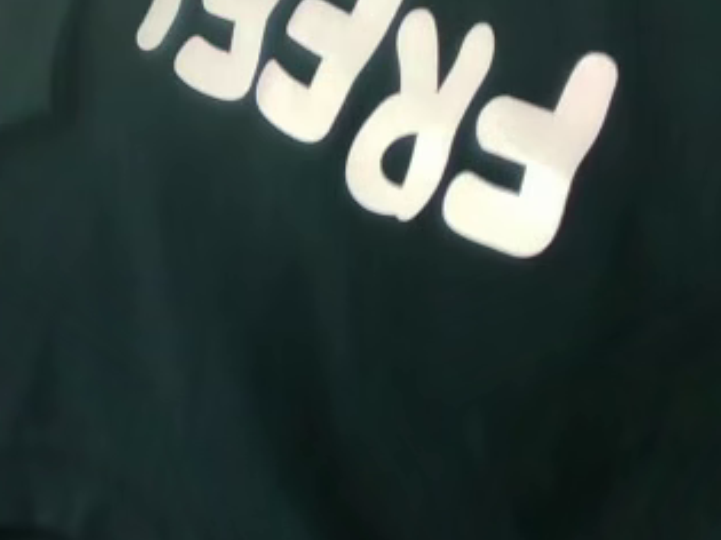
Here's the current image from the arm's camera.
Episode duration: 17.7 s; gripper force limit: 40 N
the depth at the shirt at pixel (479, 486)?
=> Approximately 290 mm.
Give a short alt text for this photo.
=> Dark fabric with upside-down white lettering
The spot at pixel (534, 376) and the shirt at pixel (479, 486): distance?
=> About 26 mm apart.
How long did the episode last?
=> The episode lasted 17.7 s.
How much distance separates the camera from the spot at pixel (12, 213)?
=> 433 mm.
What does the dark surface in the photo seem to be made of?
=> Soft fabric
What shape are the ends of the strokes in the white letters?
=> Rounded
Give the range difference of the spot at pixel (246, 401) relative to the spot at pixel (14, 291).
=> Something like -79 mm.
